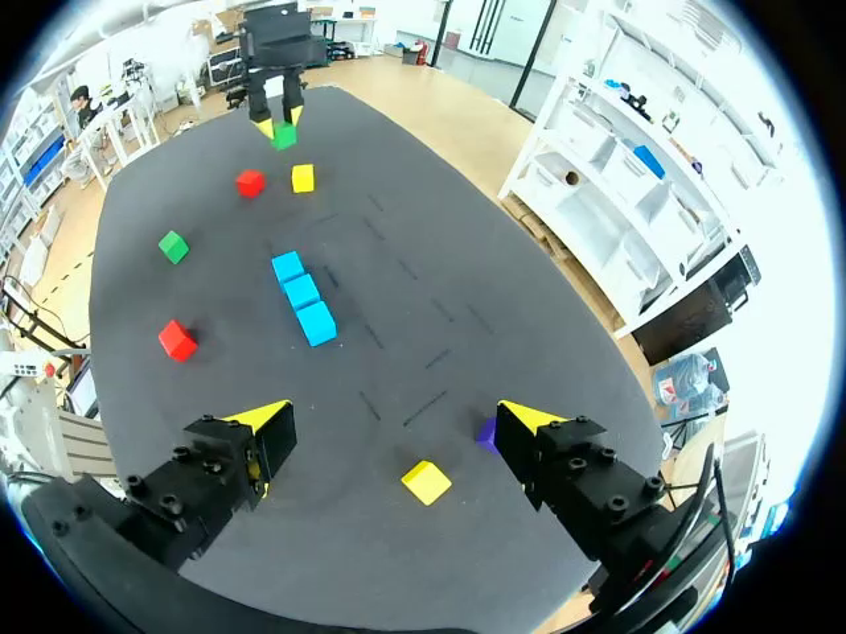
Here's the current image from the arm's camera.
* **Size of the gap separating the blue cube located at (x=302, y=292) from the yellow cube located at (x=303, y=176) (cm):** 16.9
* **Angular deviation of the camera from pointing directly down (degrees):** 28
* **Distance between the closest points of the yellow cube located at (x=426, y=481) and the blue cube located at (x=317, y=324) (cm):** 14.5
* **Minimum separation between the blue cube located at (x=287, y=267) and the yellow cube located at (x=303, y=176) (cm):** 13.7
